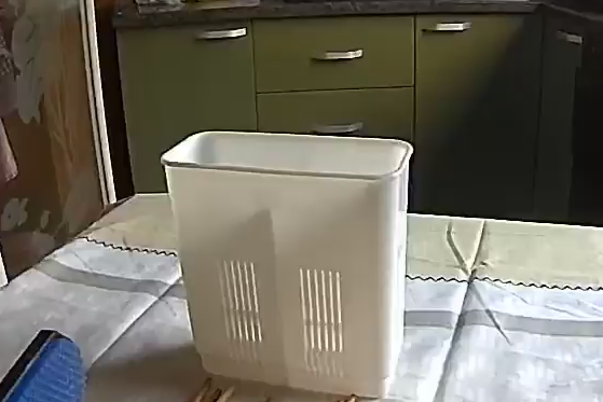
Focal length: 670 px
> Give me the width of the white bin, please.
About 14.0 centimetres across.
> How far into the scene is the white bin, counting from the camera?
Roughly 37.8 centimetres from the viewpoint.
